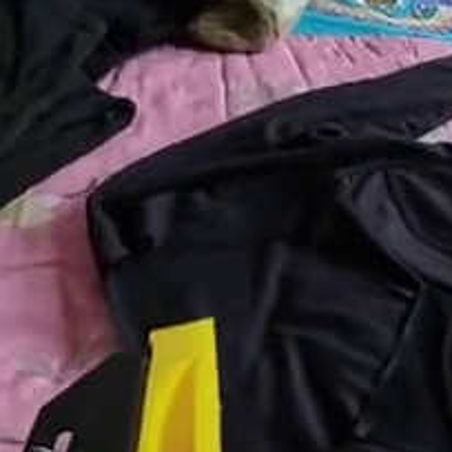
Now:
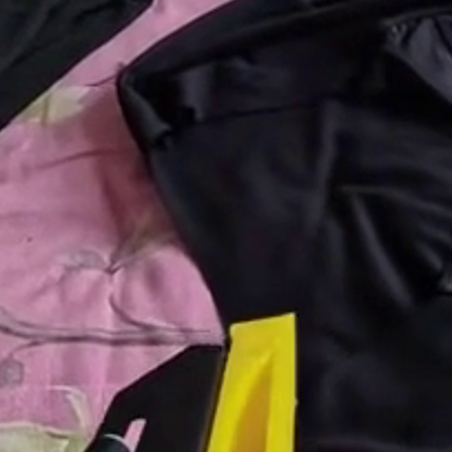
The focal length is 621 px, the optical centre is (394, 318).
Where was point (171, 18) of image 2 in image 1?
[147, 140]
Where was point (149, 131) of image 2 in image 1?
[109, 252]
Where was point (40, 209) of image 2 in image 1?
[1, 310]
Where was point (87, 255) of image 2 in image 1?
[38, 363]
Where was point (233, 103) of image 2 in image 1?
[190, 234]
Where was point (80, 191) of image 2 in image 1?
[40, 299]
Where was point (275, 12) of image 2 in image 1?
[241, 149]
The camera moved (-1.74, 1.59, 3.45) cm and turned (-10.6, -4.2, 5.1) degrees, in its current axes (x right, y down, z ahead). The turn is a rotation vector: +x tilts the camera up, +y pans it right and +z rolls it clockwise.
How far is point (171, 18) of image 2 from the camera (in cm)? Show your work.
In image 1: (147, 140)
Lens distortion: too large to triangulate
Depth ≈ 49.0 cm
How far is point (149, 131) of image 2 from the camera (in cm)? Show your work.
In image 1: (109, 252)
Lens distortion: too large to triangulate
Depth ≈ 36.6 cm
